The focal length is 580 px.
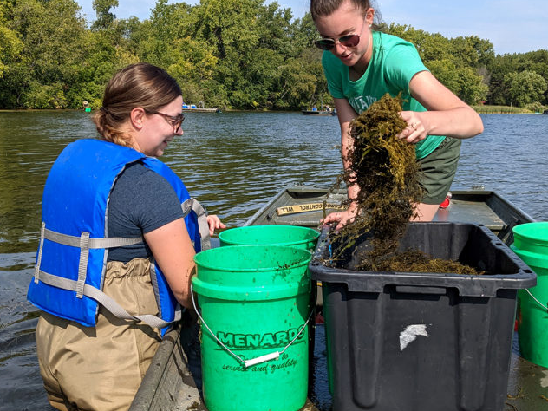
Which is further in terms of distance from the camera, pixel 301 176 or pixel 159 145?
pixel 301 176

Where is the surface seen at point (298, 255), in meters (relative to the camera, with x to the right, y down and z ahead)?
(0.13, 0.26, 3.05)

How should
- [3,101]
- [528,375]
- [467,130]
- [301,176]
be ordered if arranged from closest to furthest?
[467,130]
[528,375]
[301,176]
[3,101]

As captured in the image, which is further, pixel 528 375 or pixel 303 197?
pixel 303 197

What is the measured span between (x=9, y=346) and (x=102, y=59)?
7093 centimetres

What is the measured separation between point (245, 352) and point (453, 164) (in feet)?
7.37

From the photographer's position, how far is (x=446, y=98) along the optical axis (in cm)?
284

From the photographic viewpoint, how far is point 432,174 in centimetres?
416

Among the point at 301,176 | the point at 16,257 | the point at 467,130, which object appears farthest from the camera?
the point at 301,176

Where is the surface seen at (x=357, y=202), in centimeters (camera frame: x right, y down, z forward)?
(42, -2, 289)

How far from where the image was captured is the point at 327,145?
31.4 m

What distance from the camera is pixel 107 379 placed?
3004 millimetres

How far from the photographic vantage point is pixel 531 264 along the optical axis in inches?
129

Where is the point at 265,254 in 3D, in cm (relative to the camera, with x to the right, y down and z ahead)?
(-4, 26, 315)

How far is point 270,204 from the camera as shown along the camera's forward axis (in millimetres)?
8396

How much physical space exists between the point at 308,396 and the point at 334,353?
60 centimetres

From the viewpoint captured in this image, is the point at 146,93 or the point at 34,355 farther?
the point at 34,355

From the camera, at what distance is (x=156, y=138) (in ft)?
10.8

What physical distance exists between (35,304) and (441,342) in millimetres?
2055

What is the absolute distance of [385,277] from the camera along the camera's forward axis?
251 cm

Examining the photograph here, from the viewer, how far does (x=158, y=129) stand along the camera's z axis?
10.8ft

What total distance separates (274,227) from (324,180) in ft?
45.9

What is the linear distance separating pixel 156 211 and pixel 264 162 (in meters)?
19.8
